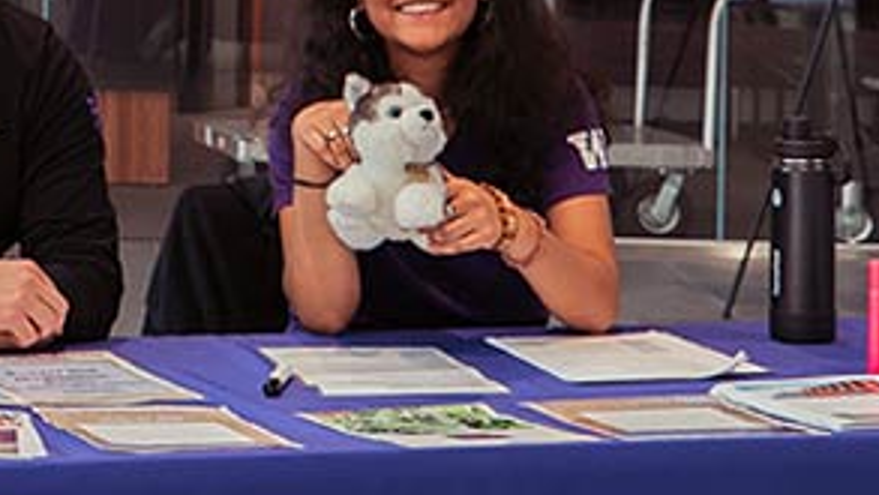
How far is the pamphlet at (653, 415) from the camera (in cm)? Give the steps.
Endpoints: (529, 404), (811, 433)
True size ≈ 26.0 cm
Size in the image = √((811 − 529)² + (433 − 404)²) = 283 px
Focal length ≈ 3200 px
Depth = focal length × true size / size in the image = 3200 × 26.0 / 283 = 294.0 cm
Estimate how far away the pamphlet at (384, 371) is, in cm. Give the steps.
Endpoints: (259, 348), (507, 391)
True size ≈ 25.3 cm
Size in the image = √((507 − 259)² + (391 − 348)²) = 252 px
Depth = focal length × true size / size in the image = 3200 × 25.3 / 252 = 321.3 cm
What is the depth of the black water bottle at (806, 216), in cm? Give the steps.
Endpoints: (802, 116), (799, 344)
True size ≈ 24.6 cm
Size in the image = √((802 − 799)² + (344 − 116)²) = 228 px
Depth = focal length × true size / size in the image = 3200 × 24.6 / 228 = 345.3 cm
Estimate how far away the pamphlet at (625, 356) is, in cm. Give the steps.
Endpoints: (486, 339), (763, 371)
True size ≈ 28.9 cm
Size in the image = √((763 − 486)² + (371 − 339)²) = 279 px
Depth = focal length × true size / size in the image = 3200 × 28.9 / 279 = 331.5 cm
